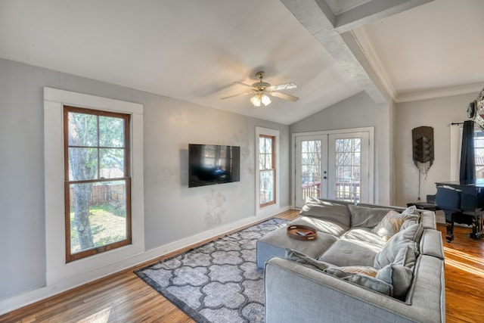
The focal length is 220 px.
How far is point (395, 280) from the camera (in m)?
1.190
